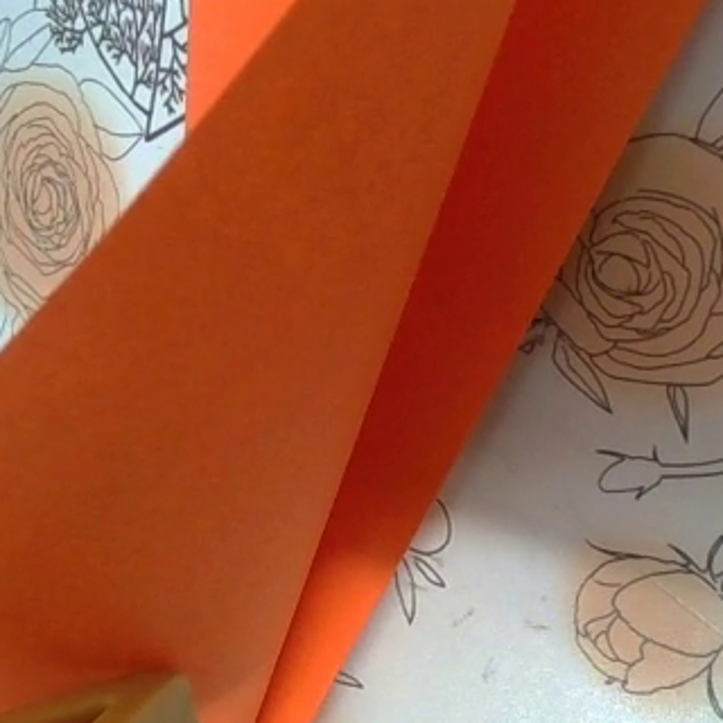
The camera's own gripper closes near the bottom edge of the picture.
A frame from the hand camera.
the orange sheet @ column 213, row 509 side relative to gripper (left/right): left
Up/down to aim the gripper at the orange sheet (camera frame): up
